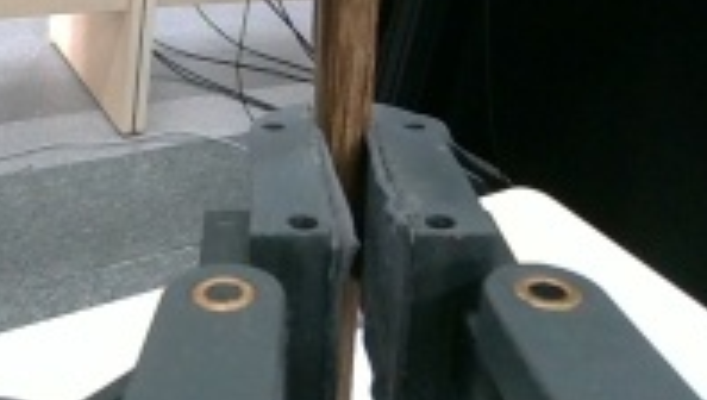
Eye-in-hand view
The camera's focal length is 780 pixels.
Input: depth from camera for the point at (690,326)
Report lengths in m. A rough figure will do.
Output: 0.56 metres
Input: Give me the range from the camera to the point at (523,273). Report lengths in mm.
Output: 77 millimetres
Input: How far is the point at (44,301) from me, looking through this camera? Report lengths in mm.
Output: 1337 millimetres
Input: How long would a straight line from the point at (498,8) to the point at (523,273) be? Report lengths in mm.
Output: 1497 millimetres
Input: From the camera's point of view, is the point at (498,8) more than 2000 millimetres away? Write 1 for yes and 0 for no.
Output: 0
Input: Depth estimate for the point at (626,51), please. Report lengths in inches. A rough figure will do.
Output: 52 inches
